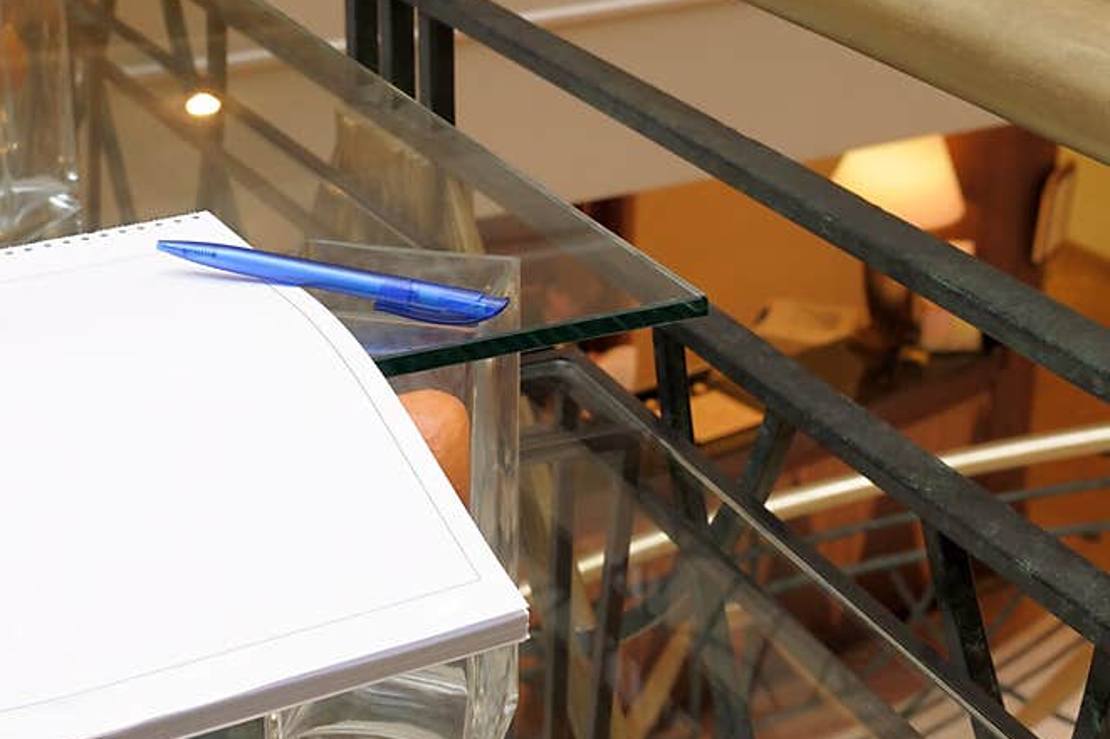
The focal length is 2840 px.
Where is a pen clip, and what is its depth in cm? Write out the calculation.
Location: (432, 313)
Edge pixels: (371, 308), (502, 308)
Size in pixels = 502 - 371 = 131 px
Physical size ≈ 5.1 cm
Depth = focal length × physical size / size in pixels = 2840 × 5.1 / 131 = 110.6 cm
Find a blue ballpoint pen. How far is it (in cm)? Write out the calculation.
Location: (348, 281)
Edge pixels: (157, 244), (499, 311)
Size in pixels = √((499 - 157)² + (311 - 244)²) = 349 px
Physical size ≈ 13.7 cm
Depth = focal length × physical size / size in pixels = 2840 × 13.7 / 349 = 111.5 cm
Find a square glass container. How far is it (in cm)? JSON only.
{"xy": [465, 689], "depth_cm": 123.6}
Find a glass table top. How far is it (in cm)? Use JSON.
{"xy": [259, 131], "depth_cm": 140.0}
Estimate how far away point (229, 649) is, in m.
0.95
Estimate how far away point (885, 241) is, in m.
1.21
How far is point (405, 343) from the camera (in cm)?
109.4
